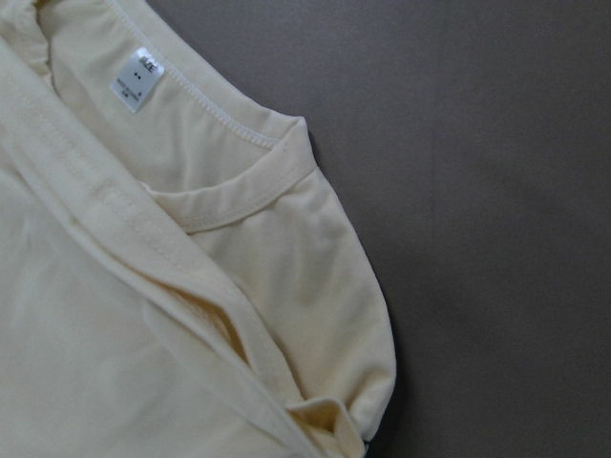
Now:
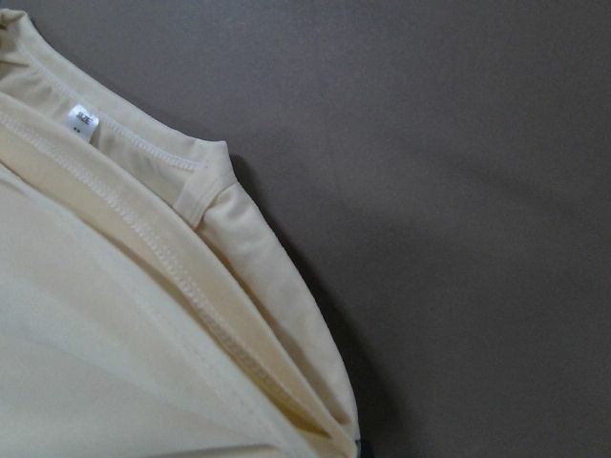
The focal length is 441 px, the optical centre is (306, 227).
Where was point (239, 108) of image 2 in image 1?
[336, 88]
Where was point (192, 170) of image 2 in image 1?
[266, 147]
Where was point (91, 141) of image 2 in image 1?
[150, 92]
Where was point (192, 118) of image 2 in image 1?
[276, 89]
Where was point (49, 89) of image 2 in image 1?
[112, 23]
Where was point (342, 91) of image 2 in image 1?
[465, 91]
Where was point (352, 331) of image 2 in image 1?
[426, 371]
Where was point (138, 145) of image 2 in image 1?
[206, 107]
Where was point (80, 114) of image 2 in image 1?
[144, 59]
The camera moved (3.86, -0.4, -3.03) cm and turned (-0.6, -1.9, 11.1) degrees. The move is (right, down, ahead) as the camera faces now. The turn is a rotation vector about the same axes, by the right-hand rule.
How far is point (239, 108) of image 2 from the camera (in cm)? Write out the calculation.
Same point in image 1: (336, 88)
Lens distortion: small
Corrected for the turn = (336, 88) rotated by (0.6, 1.9, -11.1) degrees = (323, 78)
Shift in x = 323 - 239 = 84 px
Pixels from centre = 323 - 306 = 17 px
Depth = (focal length · move right - pixels from centre · move ahead) / shift = (441 · 3.86 - 17 · (-3.03)) / 84 = (1702.26 - (-51.51)) / 84 = 1753.77 / 84 = 20.9 cm
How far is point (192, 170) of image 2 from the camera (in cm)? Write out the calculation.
Same point in image 1: (266, 147)
Lens distortion: small
Corrected for the turn = (266, 147) rotated by (0.6, 1.9, -11.1) degrees = (265, 150)
Shift in x = 265 - 192 = 73 px
Pixels from centre = 265 - 306 = -41 px
Depth = (focal length · move right - pixels from centre · move ahead) / shift = (441 · 3.86 - (-41) · (-3.03)) / 73 = (1702.26 - 124.23) / 73 = 1578.03 / 73 = 21.6 cm
